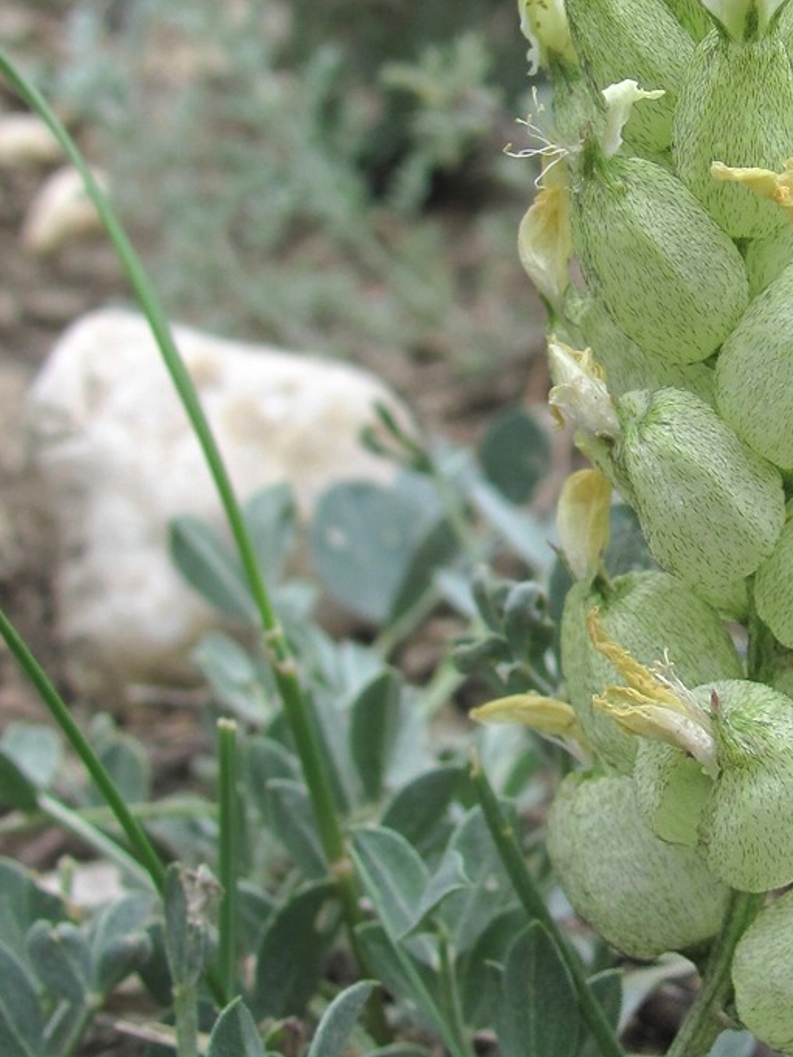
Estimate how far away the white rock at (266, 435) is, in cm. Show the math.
Opposite edges: (29, 420), (408, 420)
True span ~ 4.7 cm
Span in pixels = 408 - 29 = 379 px
Focal length ~ 2530 px
Depth = focal length * true span / span in pixels = 2530 * 4.7 / 379 = 31.4 cm
